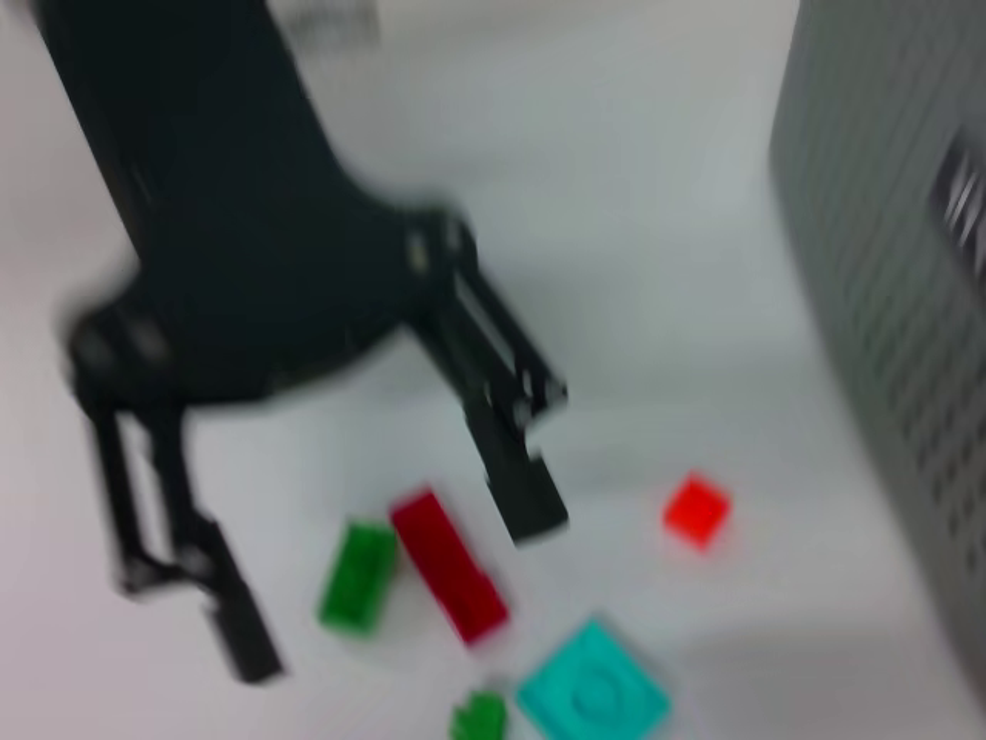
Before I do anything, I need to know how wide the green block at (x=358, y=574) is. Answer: 18 mm
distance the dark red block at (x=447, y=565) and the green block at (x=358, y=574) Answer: 27 mm
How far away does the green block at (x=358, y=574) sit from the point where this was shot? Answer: 284 mm
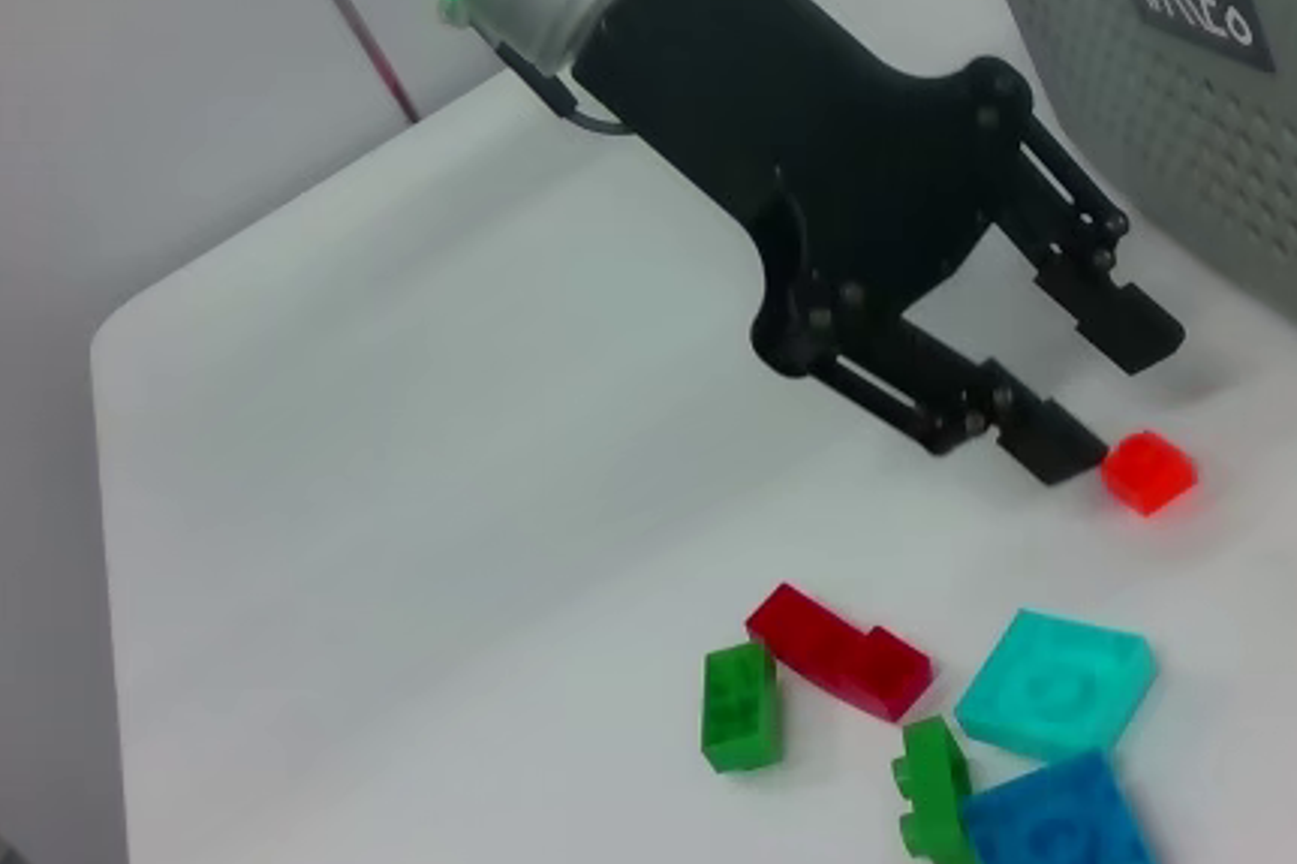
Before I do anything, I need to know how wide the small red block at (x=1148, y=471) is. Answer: 19 mm
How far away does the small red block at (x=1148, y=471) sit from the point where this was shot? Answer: 439 mm
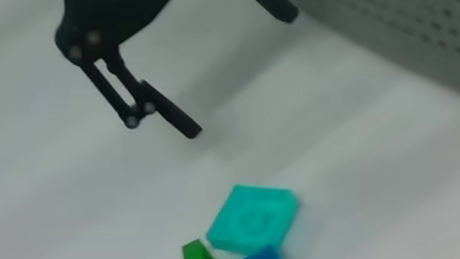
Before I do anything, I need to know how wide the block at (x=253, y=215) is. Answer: 35 mm
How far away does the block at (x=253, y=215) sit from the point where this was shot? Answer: 396 mm
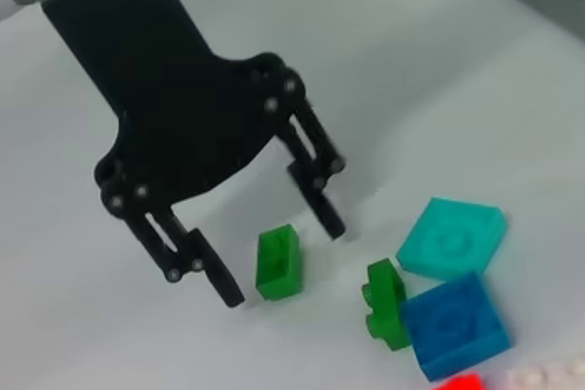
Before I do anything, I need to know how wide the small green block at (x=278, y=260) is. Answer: 19 mm
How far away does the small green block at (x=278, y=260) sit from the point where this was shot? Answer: 426 mm
